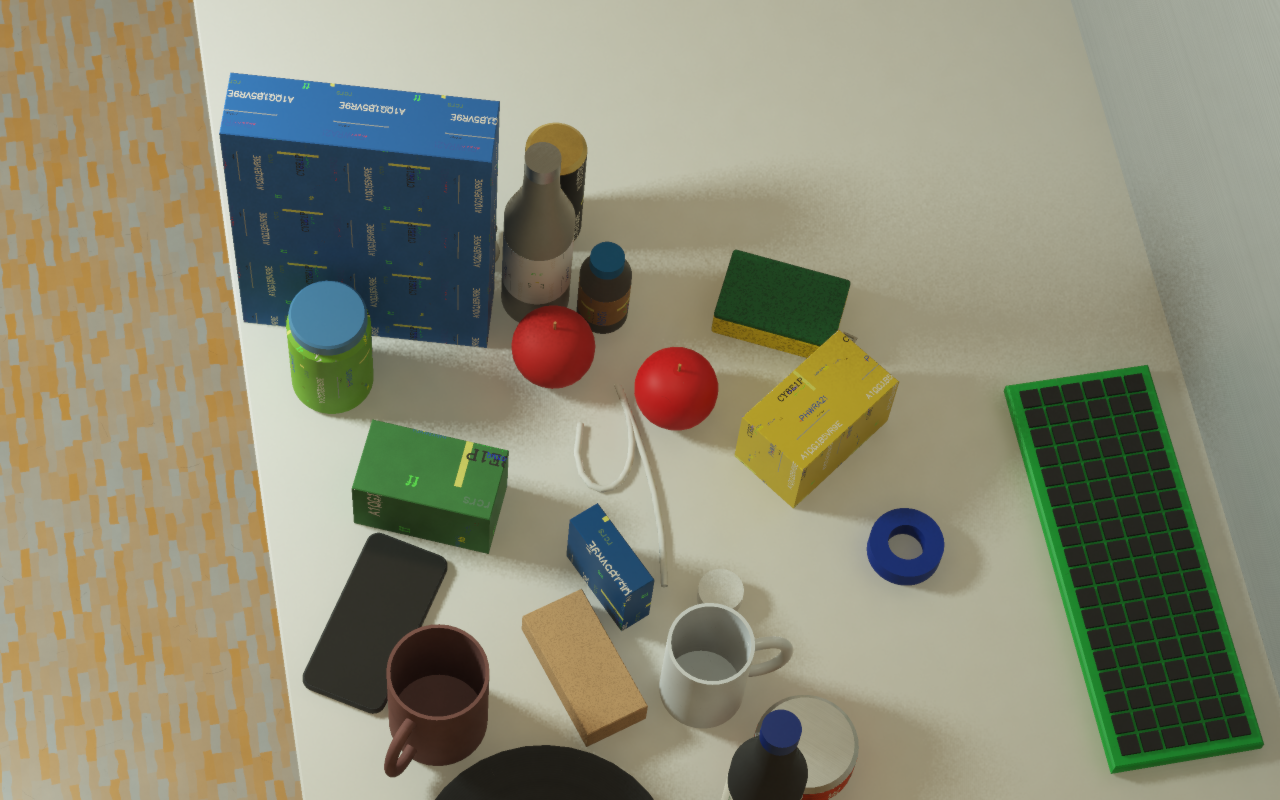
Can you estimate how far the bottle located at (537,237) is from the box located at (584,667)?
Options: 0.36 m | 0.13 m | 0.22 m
0.36 m
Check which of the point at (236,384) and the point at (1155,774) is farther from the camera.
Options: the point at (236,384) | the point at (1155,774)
the point at (236,384)
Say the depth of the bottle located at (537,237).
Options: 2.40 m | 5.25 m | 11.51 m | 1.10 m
2.40 m
